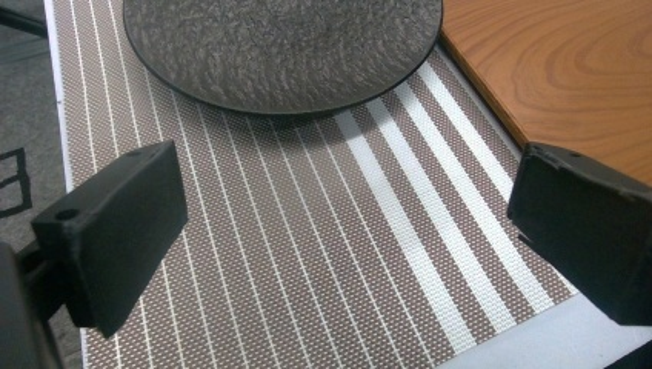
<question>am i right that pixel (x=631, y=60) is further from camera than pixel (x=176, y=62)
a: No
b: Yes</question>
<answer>b</answer>
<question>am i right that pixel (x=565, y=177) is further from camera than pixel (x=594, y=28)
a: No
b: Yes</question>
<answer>a</answer>
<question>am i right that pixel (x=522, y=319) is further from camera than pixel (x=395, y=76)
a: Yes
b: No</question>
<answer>b</answer>
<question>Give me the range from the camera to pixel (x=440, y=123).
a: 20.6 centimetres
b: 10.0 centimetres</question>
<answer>a</answer>
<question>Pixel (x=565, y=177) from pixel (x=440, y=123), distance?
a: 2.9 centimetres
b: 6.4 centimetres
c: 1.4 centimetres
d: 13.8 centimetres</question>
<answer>d</answer>
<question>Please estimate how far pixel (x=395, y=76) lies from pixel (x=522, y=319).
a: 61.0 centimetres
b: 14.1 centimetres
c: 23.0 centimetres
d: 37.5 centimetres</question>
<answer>b</answer>
